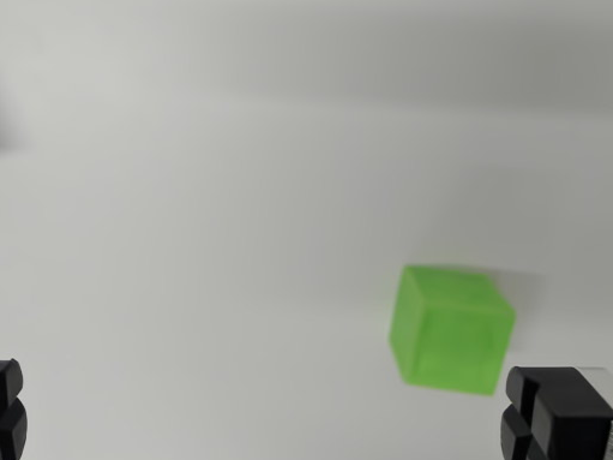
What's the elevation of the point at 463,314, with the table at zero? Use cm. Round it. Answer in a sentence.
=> The point at 463,314 is 5 centimetres above the table.
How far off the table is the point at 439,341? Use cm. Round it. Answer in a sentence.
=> Measured up from the table, the point at 439,341 is at 5 centimetres.
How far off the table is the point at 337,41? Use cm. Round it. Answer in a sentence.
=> Measured up from the table, the point at 337,41 is at 0 centimetres.
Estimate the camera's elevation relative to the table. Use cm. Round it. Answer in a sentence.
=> The camera is 36 centimetres above the table.
